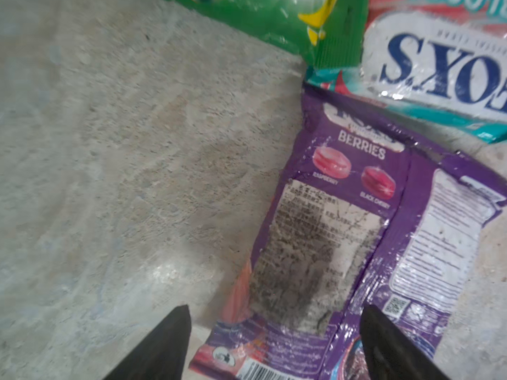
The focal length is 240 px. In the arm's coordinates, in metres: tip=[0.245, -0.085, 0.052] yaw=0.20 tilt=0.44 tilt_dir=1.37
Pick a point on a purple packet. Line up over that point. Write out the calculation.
Purple packet: at (334, 242)
Spot straight below the gripper: (275, 300)
Offset right in the image ≈ 0.026 m
Offset up in the image ≈ 0.023 m
Image right, in the arm's axes = (cos(yaw), sin(yaw)) = (cos(0.20), sin(0.20)) = (0.980, 0.199)
Image up, in the arm's axes = (-sin(yaw), cos(yaw)) = (-0.199, 0.980)
Move = offset right × image right + offset up × image up = 0.026 × (0.980, 0.199) + 0.023 × (-0.199, 0.980) = (0.021, 0.028) m
Target = tip + move = (0.245, -0.085) + (0.021, 0.028) = (0.266, -0.057) m
Distance to move = √(0.021² + 0.028²) = 0.035 m
Lined up to begin with (within 0.02 m)? 0.035 ≥ 0.02, so no
